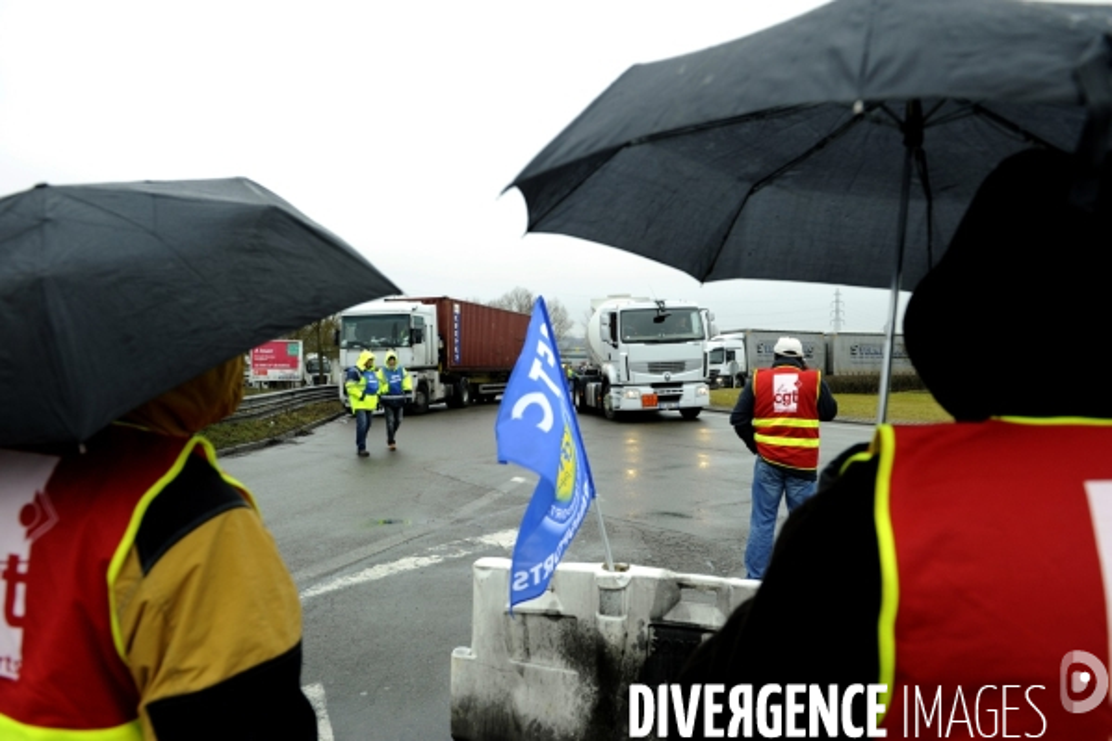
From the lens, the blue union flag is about 355 cm away.
